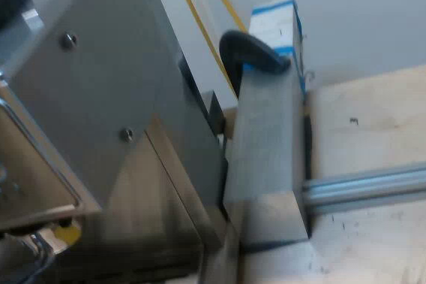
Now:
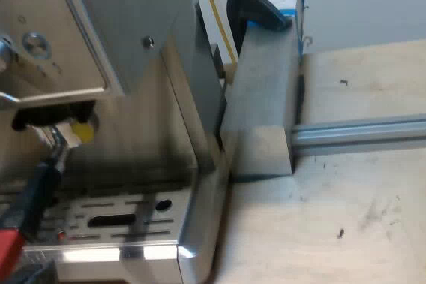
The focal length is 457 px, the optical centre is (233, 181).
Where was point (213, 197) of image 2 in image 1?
[222, 282]
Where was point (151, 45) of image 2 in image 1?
[130, 137]
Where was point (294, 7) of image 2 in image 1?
[291, 43]
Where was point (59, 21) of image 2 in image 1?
[11, 144]
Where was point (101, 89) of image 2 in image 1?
[72, 207]
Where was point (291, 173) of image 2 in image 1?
[307, 238]
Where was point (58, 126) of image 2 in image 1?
[38, 232]
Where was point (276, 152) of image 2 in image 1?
[287, 217]
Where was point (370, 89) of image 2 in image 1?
[384, 128]
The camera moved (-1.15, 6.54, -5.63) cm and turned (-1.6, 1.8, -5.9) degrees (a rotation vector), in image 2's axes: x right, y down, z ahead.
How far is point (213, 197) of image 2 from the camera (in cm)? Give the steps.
Match in image 1: (222, 282)
Lens distortion: small
With the camera's turn undone = (222, 282) rotated by (1.6, -1.8, 5.9) degrees = (198, 266)
Parallax in y = 266 - 197 = 69 px
Pixels from centre = 266 - 181 = 85 px
Depth = (focal length * move down - pixels from centre * move ahead) / parallax = (457 * 6.54 - 85 * (-5.63)) / 69 = (2988.78 - (-478.55)) / 69 = 3467.33 / 69 = 50.3 cm
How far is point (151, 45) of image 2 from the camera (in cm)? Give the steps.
Match in image 1: (130, 137)
Lens distortion: small
With the camera's turn undone = (130, 137) rotated by (1.6, -1.8, 5.9) degrees = (120, 112)
Parallax in y = 112 - 45 = 67 px
Pixels from centre = 112 - 181 = -69 px
Depth = (focal length * move down - pixels from centre * move ahead) / parallax = (457 * 6.54 - (-69) * (-5.63)) / 67 = (2988.78 - 388.47) / 67 = 2600.31 / 67 = 38.8 cm
